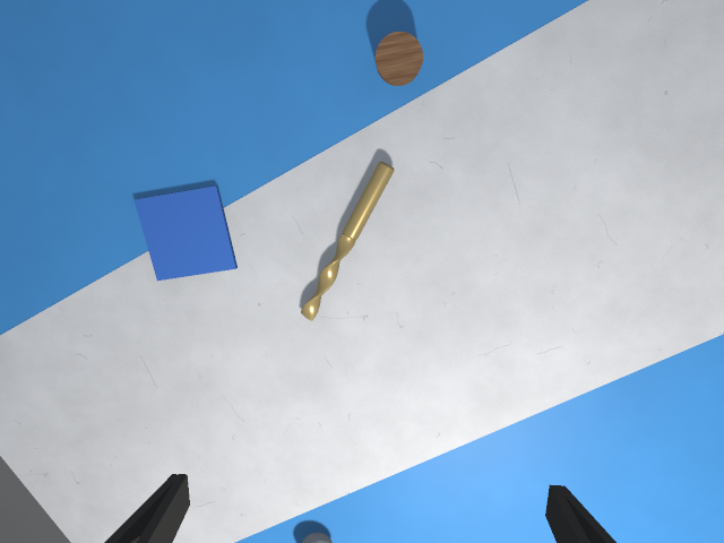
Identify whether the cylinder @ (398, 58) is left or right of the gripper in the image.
Right
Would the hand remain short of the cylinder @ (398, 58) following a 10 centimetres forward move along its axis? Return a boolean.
True
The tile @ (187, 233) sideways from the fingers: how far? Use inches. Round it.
5 inches to the left
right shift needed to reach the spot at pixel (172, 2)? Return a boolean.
False
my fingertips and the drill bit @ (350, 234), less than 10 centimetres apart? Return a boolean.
False
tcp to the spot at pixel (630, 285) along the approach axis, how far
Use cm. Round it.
26 centimetres
